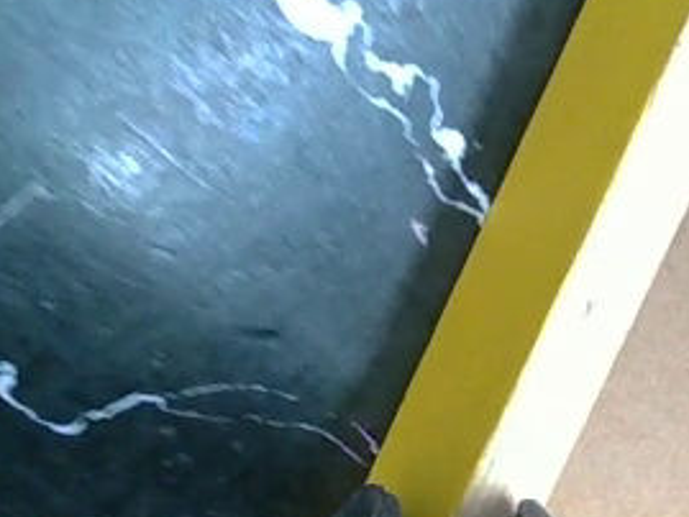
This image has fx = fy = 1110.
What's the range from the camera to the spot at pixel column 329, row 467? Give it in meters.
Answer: Roughly 0.153 m.
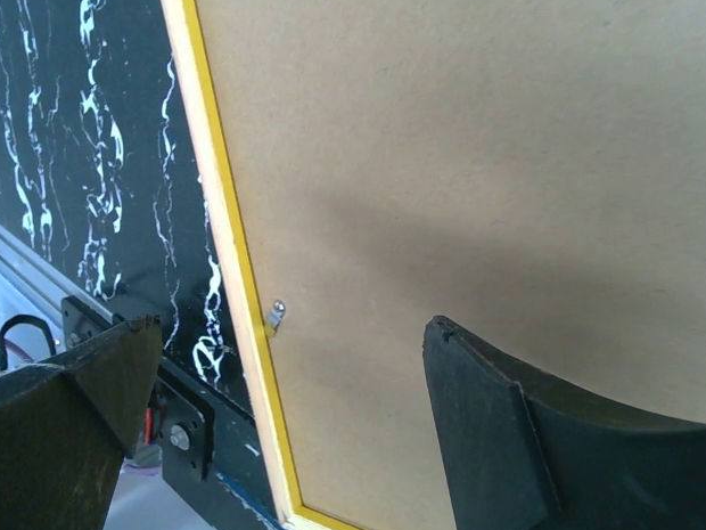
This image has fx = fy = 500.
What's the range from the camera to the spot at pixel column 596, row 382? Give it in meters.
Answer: Roughly 0.165 m.
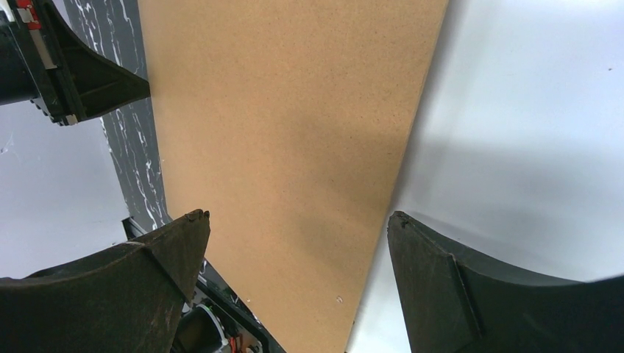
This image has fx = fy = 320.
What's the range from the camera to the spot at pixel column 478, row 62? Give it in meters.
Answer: Roughly 0.125 m.
